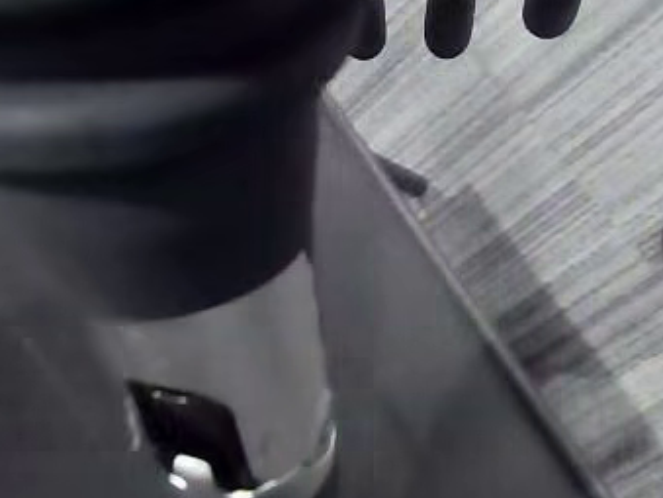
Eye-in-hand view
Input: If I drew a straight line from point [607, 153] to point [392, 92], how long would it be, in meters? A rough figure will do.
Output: Around 0.26 m.
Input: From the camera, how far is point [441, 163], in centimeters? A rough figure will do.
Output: Around 69 cm.
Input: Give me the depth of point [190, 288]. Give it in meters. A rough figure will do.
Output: Around 0.07 m.
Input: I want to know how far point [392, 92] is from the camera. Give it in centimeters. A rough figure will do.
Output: Around 72 cm.
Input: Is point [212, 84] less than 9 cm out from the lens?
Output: Yep.
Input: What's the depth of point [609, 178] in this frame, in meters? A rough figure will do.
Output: Around 0.60 m.
